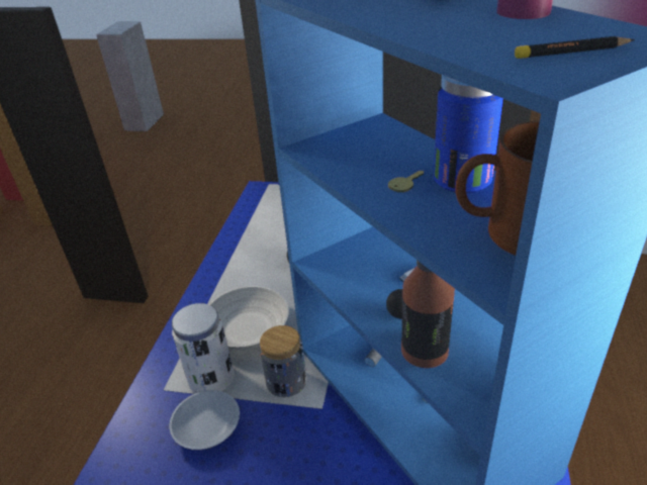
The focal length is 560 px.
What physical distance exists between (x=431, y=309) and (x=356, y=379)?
13.27 inches

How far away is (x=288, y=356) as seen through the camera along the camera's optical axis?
0.857 m

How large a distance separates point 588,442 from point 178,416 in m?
1.470

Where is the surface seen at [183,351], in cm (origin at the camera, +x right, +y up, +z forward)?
(-21.3, -16.6, 86.2)

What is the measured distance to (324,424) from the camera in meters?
0.867

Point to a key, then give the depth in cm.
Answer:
[403, 183], 64.9 cm

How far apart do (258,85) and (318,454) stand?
98.8cm

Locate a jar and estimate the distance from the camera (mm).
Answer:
[464,133], 582 mm

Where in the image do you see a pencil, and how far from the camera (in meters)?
(569,46), 0.412 meters

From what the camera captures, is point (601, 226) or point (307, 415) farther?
point (307, 415)

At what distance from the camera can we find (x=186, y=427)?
87.4cm

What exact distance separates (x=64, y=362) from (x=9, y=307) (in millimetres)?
504

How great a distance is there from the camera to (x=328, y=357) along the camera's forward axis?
0.960m

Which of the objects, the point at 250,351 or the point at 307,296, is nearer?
the point at 307,296

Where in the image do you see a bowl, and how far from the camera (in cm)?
(250, 314), 106.8 cm

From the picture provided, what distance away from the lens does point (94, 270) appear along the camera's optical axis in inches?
94.95

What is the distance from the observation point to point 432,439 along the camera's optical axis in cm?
82.1

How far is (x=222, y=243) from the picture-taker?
1.268 metres

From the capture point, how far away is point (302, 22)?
679 millimetres

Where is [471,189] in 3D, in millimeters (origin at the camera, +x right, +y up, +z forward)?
(163, 59, 620)

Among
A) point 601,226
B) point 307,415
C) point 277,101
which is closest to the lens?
point 601,226
